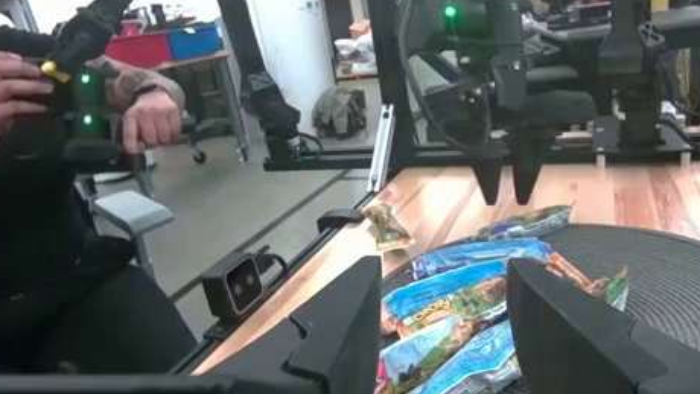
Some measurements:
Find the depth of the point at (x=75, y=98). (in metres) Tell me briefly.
In camera coordinates, the point at (x=75, y=98) has a depth of 0.620 metres.

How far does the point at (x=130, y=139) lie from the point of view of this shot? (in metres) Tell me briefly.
Relative to the camera, the point at (x=130, y=139) sits at a depth of 0.601 metres.

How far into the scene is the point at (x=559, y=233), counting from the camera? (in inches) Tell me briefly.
The distance between the lens and the point at (x=559, y=233) is 19.7 inches.

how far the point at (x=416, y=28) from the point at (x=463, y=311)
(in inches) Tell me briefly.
The Euclidean distance from the point at (x=416, y=28) to the point at (x=463, y=311) measures 10.0 inches.

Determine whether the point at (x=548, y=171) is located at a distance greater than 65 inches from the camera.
nope

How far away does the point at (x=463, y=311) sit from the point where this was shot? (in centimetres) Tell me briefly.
The estimated depth of the point at (x=463, y=311) from the camera is 37.2 centimetres.

